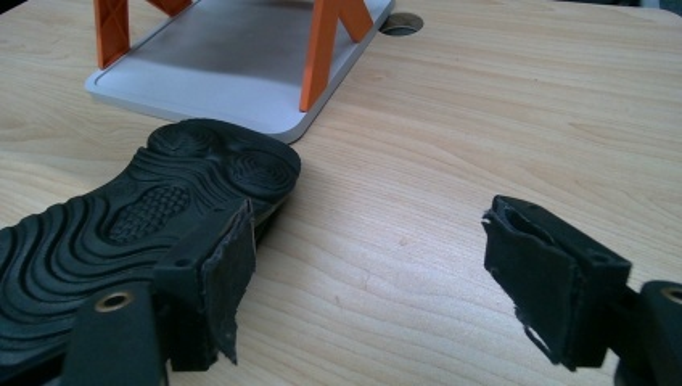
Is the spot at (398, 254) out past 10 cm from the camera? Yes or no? yes
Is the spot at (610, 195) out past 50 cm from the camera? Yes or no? no
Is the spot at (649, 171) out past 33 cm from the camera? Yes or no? no
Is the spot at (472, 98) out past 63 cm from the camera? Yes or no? no
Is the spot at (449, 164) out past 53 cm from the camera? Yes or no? no
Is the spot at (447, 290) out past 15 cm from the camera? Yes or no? yes
